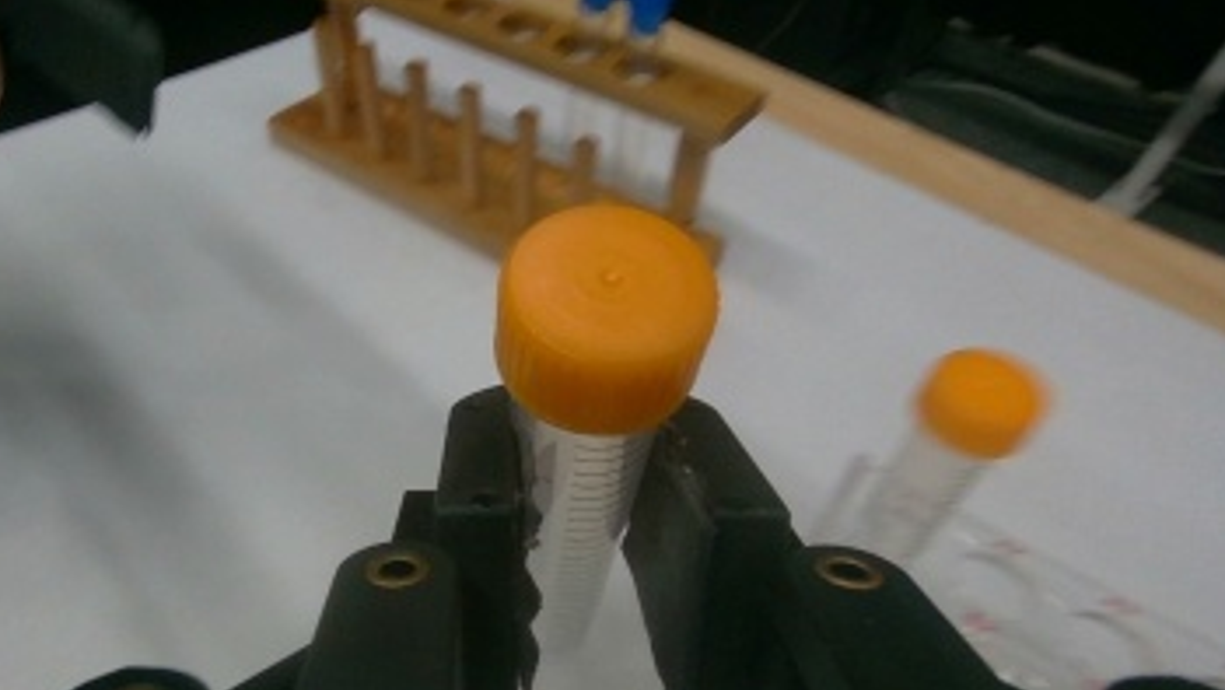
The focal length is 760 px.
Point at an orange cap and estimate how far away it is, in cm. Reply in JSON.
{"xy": [981, 404], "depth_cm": 14.5}
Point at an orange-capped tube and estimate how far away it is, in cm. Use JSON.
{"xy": [610, 295], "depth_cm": 5.9}
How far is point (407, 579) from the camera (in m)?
0.069
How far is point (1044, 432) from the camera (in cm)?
29.5
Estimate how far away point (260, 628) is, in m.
0.239
